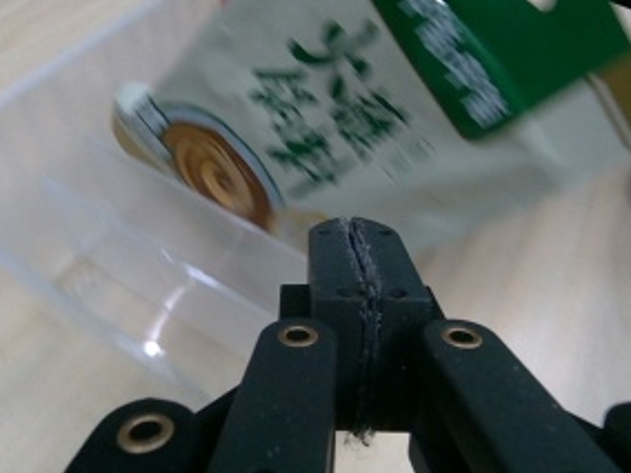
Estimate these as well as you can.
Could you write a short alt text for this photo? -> A closed black gripper points toward a white and green package and a clear plastic container on a pale wood-look surface.
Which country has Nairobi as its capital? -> Kenya
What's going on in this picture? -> A black gripper with its jaws shut is held over a light wood-look surface, where a white and green printed package lies at an angle beside a clear plastic container.
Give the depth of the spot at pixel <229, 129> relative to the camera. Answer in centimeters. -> About 17.8 cm
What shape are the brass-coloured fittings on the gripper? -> Round rings
